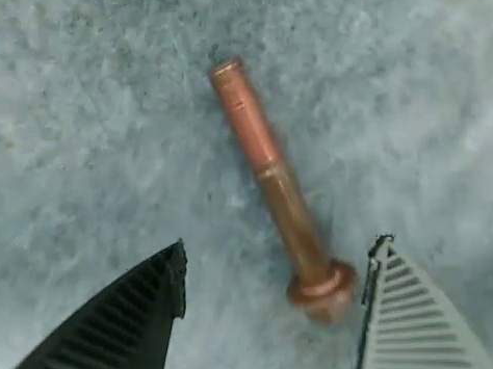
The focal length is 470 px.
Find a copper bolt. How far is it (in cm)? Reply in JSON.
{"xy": [277, 182], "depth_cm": 12.9}
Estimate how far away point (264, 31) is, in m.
0.12
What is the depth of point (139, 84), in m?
0.13
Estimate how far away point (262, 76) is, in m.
0.13
